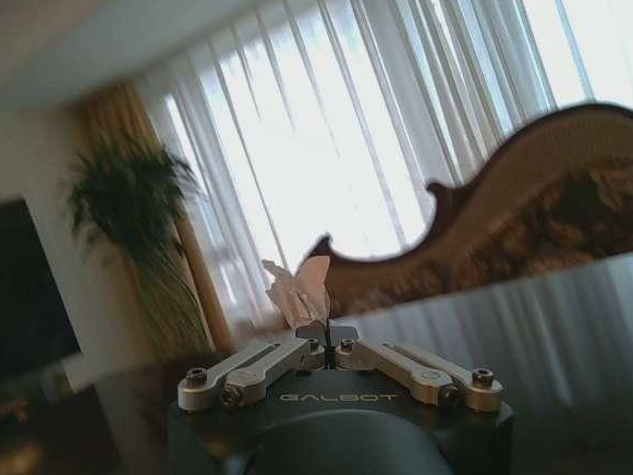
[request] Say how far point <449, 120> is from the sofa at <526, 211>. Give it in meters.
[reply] Roughly 1.007 meters.
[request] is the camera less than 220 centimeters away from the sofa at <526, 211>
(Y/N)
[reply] Y.
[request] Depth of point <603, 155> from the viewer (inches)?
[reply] 60.2 inches, roughly.
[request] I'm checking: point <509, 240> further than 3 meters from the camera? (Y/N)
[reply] N.
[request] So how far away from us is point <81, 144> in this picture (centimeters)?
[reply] I'd estimate 297.6 centimeters.
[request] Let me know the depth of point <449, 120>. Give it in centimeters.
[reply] Maybe 233.0 centimeters.
